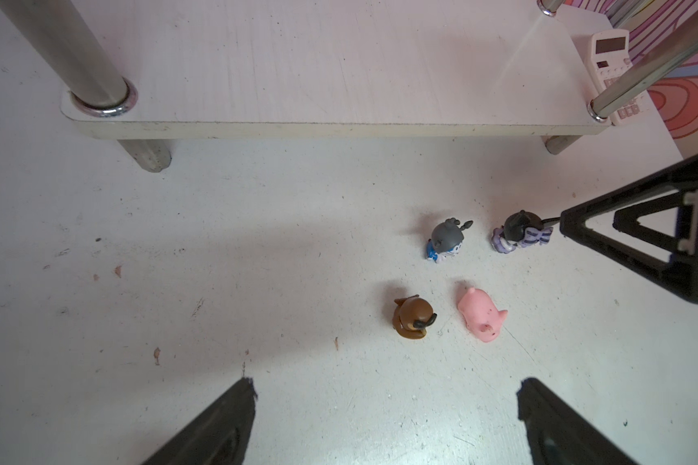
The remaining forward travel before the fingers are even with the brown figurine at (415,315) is 10.0 cm.
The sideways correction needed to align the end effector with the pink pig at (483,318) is 8.7 cm to the right.
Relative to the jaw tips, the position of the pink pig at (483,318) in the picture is higher.
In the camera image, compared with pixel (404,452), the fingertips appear higher.
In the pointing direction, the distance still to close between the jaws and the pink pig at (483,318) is 12.7 cm.
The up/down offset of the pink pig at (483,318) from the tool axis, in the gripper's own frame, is 8.2 cm down.
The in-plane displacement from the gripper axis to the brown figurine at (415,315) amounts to 2.3 cm to the right and 5.4 cm down.
